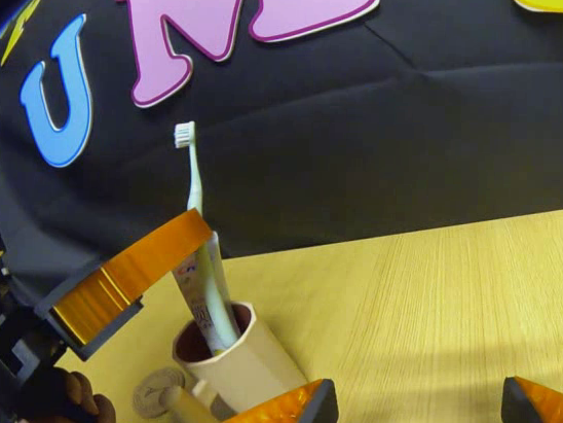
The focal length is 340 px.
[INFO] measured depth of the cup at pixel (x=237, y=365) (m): 0.19
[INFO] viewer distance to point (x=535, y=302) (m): 0.20
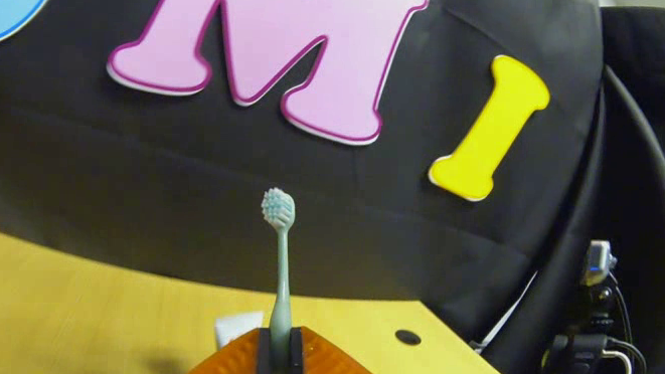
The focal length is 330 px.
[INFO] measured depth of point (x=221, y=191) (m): 0.41
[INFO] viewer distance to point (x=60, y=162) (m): 0.30
